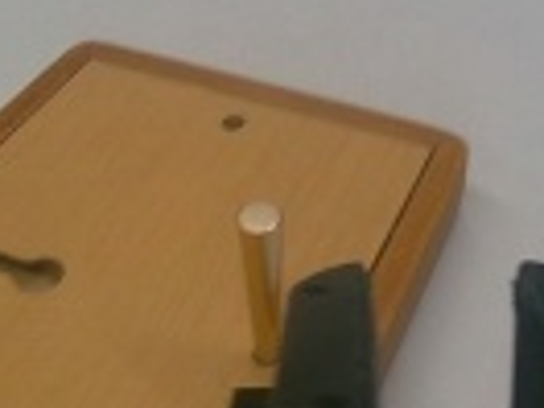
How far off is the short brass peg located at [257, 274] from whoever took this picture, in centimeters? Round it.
about 17 cm
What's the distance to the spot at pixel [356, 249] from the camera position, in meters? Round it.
about 0.21 m
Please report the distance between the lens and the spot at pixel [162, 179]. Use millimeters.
about 228 mm
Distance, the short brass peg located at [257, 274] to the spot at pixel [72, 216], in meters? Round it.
about 0.07 m
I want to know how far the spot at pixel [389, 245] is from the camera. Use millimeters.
about 209 mm
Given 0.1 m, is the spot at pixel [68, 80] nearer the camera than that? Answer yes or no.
no
